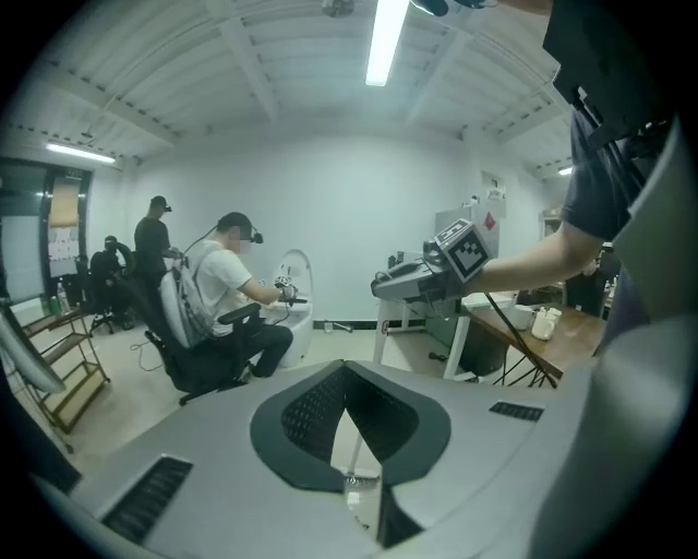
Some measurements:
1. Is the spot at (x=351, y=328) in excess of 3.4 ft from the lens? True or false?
True.
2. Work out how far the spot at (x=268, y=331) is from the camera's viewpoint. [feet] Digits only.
3.3
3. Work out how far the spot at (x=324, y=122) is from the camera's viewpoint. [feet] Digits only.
5.4
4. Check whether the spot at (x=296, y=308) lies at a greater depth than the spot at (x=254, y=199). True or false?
False.
